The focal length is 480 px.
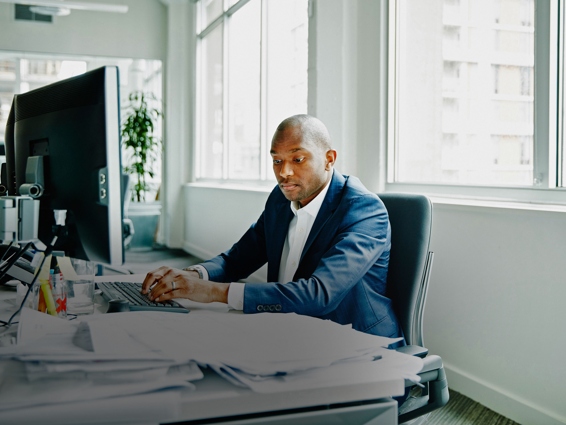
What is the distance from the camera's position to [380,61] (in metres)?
2.65

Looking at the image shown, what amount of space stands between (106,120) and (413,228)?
2.76 ft

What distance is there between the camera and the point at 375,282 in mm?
1327

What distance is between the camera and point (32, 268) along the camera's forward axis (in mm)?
1233

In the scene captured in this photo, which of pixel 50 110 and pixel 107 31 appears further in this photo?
pixel 107 31

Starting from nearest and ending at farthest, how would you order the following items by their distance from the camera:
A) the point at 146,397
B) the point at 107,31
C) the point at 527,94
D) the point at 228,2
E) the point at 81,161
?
the point at 146,397 → the point at 81,161 → the point at 527,94 → the point at 228,2 → the point at 107,31

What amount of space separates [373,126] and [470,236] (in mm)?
953

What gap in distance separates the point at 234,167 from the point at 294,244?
12.4 ft

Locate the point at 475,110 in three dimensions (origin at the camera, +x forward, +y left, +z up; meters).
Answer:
(2.24, -0.91, 0.48)

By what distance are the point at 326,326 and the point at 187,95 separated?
19.3 feet

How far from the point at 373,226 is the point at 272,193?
49 cm

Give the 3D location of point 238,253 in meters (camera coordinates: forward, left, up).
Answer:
(1.64, 0.15, -0.14)

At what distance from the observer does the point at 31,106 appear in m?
1.18

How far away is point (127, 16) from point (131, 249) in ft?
9.97

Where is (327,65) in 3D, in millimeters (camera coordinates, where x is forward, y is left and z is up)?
(2900, -273, 895)

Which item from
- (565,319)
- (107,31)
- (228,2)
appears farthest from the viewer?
(107,31)

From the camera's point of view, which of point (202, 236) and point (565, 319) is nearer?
point (565, 319)

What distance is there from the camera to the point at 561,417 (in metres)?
1.70

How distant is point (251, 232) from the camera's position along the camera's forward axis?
1.70 metres

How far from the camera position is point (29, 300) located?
1041 millimetres

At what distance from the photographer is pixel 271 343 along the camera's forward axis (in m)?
0.75

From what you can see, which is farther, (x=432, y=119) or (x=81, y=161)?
(x=432, y=119)

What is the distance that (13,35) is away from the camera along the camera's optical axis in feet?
19.3
